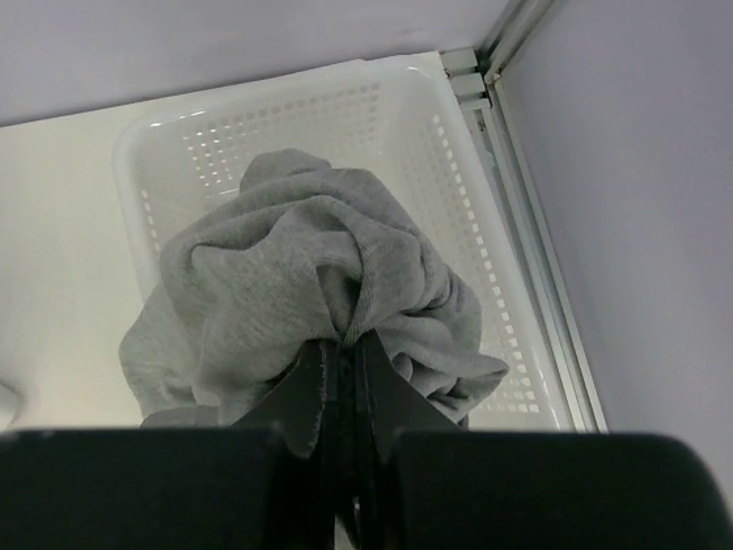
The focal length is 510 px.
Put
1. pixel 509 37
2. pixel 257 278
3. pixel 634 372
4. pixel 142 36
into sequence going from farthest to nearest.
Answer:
1. pixel 509 37
2. pixel 634 372
3. pixel 142 36
4. pixel 257 278

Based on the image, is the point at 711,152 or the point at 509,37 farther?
the point at 509,37

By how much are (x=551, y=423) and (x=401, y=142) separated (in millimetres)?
273

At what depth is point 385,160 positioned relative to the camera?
1.648ft

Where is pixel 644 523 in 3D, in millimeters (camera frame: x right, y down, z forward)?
(17, 15, 31)

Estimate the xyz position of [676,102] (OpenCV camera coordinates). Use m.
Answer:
(0.219, -0.122, 0.363)

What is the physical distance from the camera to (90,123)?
0.47 m

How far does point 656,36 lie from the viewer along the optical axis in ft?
1.20

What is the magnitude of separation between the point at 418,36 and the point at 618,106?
0.21 m

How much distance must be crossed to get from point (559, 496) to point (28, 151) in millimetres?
549

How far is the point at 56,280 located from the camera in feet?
1.46

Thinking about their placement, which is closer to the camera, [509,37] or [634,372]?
[634,372]

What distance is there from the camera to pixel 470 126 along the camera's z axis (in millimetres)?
542

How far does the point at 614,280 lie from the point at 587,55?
200mm

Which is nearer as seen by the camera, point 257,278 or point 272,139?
point 257,278

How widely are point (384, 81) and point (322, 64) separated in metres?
0.12

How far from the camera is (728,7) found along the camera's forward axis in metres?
0.31

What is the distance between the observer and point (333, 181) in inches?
5.97

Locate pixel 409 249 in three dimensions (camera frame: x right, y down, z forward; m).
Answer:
(0.011, -0.007, 0.140)

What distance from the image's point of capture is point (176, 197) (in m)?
0.42

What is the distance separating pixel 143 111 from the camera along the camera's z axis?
480 mm

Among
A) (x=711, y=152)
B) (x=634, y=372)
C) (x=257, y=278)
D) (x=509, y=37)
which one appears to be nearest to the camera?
(x=257, y=278)

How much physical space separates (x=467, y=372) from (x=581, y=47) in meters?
0.40
